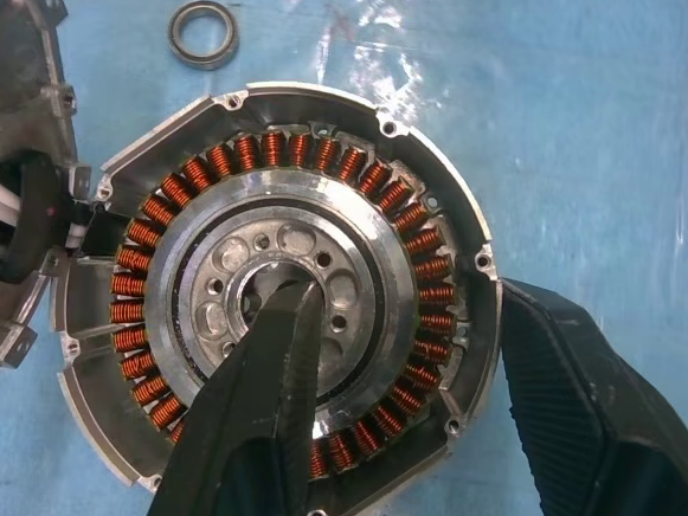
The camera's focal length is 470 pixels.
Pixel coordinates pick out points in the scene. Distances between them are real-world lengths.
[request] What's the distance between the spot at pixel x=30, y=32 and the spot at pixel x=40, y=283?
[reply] They're about 2.0 in apart.
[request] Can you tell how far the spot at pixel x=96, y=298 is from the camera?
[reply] About 4.4 in.
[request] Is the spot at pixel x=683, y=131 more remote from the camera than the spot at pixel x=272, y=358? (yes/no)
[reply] yes
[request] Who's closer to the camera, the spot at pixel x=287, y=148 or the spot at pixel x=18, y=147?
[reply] Looks like the spot at pixel x=18, y=147.
